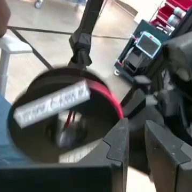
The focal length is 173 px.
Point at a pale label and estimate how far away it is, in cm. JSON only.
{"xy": [56, 107], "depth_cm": 9.5}
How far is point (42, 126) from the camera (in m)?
0.10
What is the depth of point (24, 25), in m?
2.27
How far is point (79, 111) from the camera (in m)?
0.10
